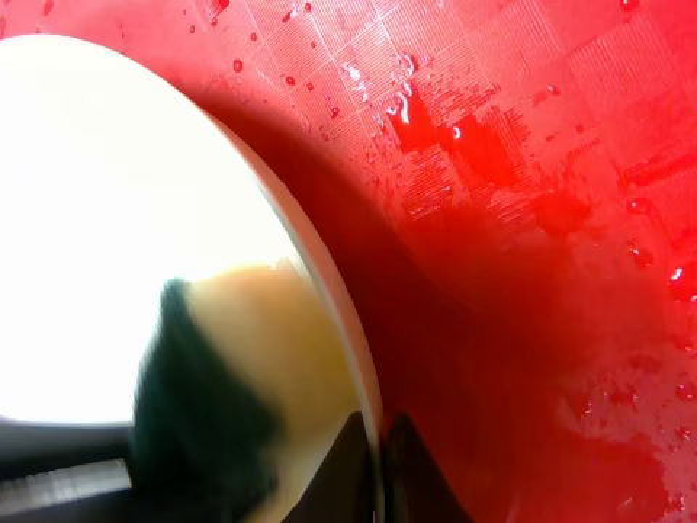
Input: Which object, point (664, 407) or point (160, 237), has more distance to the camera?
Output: point (160, 237)
